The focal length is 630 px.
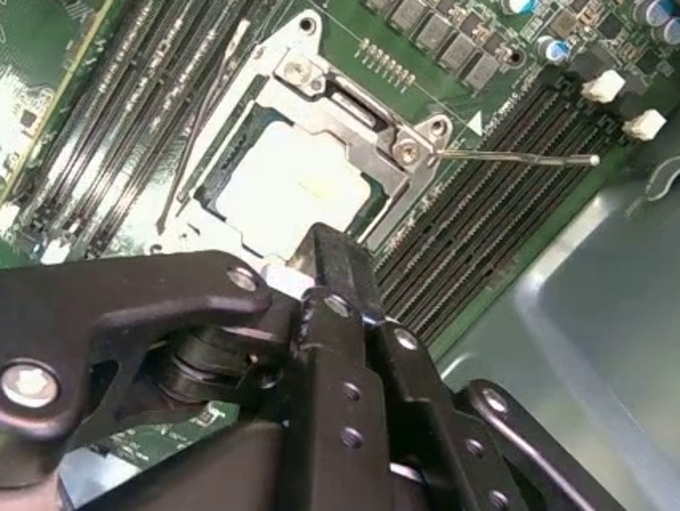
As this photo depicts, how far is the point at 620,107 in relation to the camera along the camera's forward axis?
0.214 meters

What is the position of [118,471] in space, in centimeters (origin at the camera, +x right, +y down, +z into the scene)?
(-10.6, 10.4, 28.9)

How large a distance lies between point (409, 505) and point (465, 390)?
0.132 ft

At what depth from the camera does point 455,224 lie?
0.238 meters

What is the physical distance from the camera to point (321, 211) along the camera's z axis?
0.227 meters

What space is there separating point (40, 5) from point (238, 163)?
80mm

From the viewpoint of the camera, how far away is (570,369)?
0.682ft

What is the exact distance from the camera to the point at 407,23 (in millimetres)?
206

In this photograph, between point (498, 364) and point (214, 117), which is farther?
point (498, 364)

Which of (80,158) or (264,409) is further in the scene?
(80,158)

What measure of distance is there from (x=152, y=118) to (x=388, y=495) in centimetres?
17.2

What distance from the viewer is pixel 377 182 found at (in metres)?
0.226

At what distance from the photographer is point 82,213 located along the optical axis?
0.726 feet

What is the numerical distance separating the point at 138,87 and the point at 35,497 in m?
0.169

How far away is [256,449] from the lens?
0.081m

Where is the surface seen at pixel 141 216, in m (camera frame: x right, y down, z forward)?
(-0.073, -0.014, 0.227)

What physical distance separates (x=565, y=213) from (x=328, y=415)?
0.186 m

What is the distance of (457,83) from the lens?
0.222 metres

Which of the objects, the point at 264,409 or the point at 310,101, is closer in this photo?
the point at 264,409

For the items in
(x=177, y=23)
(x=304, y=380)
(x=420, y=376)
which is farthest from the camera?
(x=177, y=23)

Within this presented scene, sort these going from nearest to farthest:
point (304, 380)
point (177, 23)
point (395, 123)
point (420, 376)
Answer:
point (304, 380), point (420, 376), point (177, 23), point (395, 123)

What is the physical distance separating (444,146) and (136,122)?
0.107 metres

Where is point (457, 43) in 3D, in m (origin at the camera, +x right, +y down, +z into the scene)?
(0.037, -0.068, 0.210)
